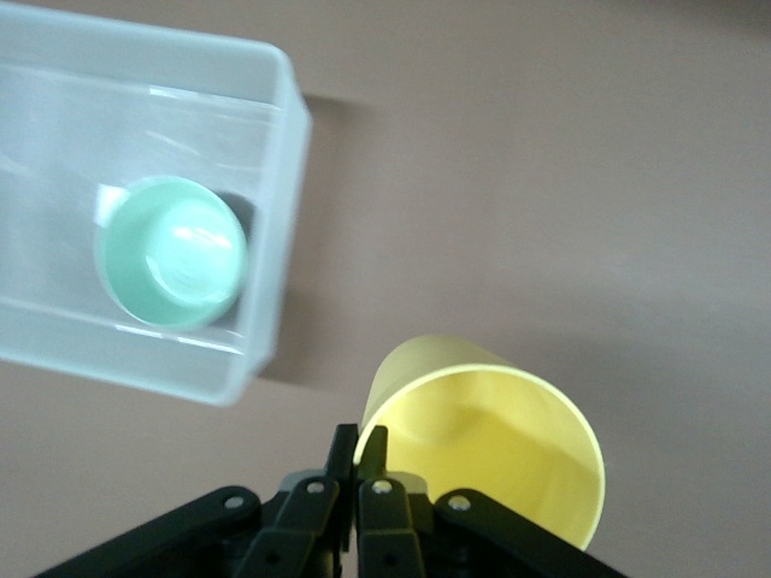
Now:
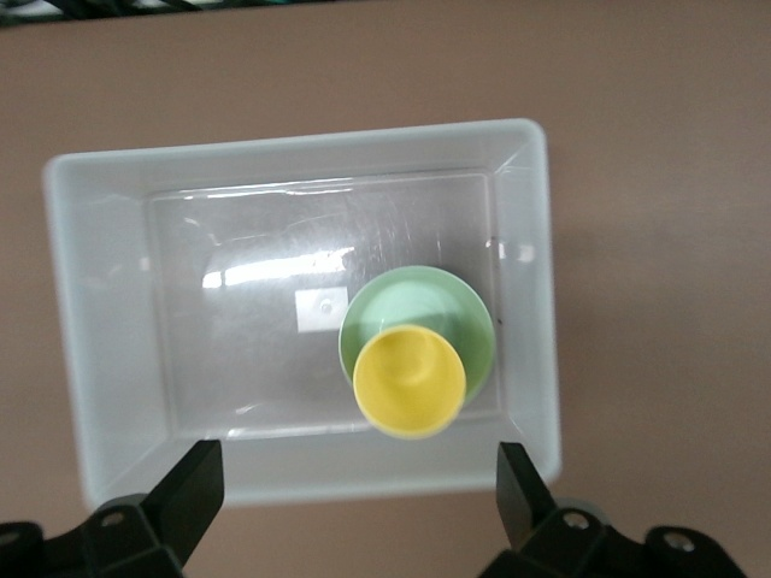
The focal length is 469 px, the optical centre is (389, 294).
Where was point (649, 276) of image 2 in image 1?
[440, 257]
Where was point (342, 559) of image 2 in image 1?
[91, 451]
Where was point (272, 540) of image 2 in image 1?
[32, 415]
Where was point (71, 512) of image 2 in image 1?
out of view
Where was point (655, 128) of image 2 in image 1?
[480, 109]
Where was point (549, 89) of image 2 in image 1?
[382, 46]
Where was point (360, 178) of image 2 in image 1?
[183, 92]
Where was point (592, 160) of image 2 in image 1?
[408, 126]
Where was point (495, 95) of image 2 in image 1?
[328, 40]
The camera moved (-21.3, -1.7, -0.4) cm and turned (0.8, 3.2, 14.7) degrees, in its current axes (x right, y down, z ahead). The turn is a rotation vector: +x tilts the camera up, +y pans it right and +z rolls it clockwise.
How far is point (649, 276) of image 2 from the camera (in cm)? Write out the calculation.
In image 1: (440, 257)
Lens distortion: small
With the camera's turn undone = (440, 257) rotated by (-0.8, -3.2, -14.7) degrees = (404, 255)
Disparity in x = 404 − 649 = -245 px
Pixels from centre = 404 − 389 = 15 px
Depth = (focal length × move right − pixels from centre × move ahead) ÷ disparity = (469 × (-21.3) − 15 × (-0.4)) ÷ (-245) = (-9989.7 − (-6)) ÷ (-245) = -9983.7 ÷ (-245) = 40.7 cm
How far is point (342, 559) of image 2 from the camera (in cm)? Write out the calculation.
In image 1: (91, 451)
Lens distortion: small
With the camera's turn undone = (91, 451) rotated by (-0.8, -3.2, -14.7) degrees = (105, 541)
Disparity in x = 105 − 342 = -237 px
Pixels from centre = 105 − 389 = -284 px
Depth = (focal length × move right − pixels from centre × move ahead) ÷ disparity = (469 × (-21.3) − (-284) × (-0.4)) ÷ (-237) = (-9989.7 − 113.6) ÷ (-237) = -10103.3 ÷ (-237) = 42.6 cm
